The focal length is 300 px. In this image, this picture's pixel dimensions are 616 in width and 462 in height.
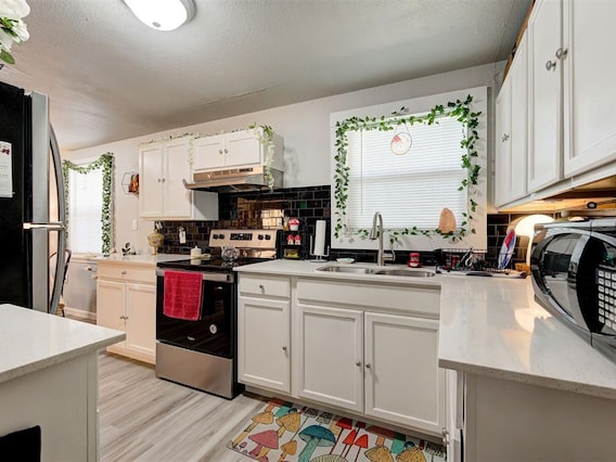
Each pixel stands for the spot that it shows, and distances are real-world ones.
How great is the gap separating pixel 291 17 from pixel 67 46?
146 centimetres

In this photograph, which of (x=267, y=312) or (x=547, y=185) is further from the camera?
(x=267, y=312)

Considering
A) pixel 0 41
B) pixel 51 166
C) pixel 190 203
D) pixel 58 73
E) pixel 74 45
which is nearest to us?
pixel 0 41

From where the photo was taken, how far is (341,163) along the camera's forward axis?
100 inches

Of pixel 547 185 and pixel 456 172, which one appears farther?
pixel 456 172

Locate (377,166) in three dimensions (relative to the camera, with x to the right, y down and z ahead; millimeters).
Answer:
(580, -531, 2433)

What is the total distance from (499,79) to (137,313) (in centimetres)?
354

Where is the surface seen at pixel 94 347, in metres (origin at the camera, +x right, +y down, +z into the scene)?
(-0.54, 0.30, 0.79)

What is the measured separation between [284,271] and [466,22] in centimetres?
186

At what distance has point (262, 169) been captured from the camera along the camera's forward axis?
2.56 meters

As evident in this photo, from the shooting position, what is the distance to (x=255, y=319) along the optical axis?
7.21ft

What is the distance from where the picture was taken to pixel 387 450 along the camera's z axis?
1700 millimetres

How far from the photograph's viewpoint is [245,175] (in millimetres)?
2592

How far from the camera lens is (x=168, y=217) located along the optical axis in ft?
10.5

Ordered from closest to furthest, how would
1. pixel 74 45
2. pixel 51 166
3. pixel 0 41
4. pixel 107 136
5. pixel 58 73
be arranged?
pixel 0 41
pixel 51 166
pixel 74 45
pixel 58 73
pixel 107 136

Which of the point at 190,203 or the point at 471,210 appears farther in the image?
the point at 190,203

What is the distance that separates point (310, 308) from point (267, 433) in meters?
0.79

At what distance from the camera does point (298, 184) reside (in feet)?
9.16

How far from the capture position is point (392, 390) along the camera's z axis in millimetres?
1772

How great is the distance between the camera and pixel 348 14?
1646 millimetres

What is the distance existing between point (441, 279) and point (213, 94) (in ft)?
7.83

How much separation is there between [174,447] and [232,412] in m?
0.42

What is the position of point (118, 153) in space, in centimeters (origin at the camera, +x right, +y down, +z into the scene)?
(-248, -102, 406)
